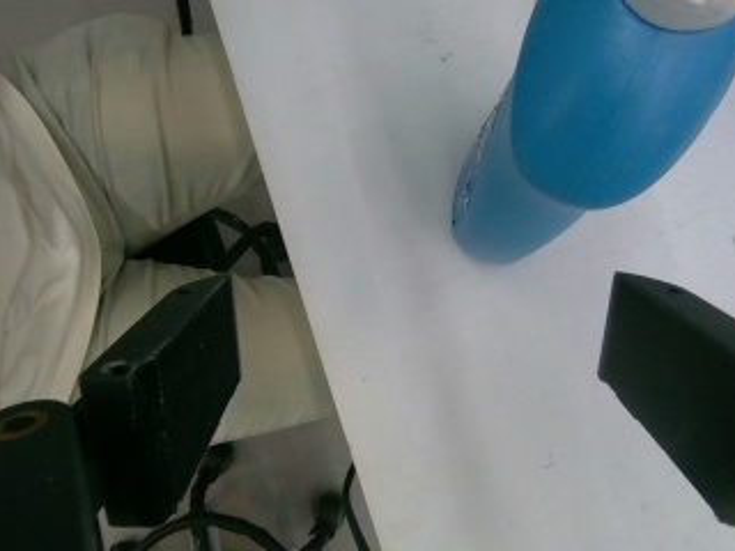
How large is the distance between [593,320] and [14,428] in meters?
0.263

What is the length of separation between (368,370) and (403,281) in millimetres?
53

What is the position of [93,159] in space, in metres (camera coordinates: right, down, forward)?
(-0.228, -0.096, 0.415)

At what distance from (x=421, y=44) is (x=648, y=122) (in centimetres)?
20.1

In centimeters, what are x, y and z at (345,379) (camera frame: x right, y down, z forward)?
(-1.2, 5.7, 27.3)

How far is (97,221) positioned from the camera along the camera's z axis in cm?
41.3

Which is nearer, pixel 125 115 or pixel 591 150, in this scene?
pixel 591 150

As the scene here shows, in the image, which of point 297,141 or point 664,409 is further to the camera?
point 297,141

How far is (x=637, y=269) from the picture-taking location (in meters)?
0.269

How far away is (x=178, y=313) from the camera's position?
0.269 feet

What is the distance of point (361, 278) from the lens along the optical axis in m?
0.278

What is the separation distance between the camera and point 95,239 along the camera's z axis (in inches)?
15.31

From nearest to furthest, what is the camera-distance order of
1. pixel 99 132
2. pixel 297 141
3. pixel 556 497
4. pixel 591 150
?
pixel 591 150
pixel 556 497
pixel 297 141
pixel 99 132

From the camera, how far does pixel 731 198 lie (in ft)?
0.883

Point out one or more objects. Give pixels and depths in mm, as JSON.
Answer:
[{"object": "bottle", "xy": [600, 113], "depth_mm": 119}]

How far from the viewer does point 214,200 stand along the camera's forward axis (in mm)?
481

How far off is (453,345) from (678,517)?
0.475 ft

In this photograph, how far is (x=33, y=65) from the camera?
415mm
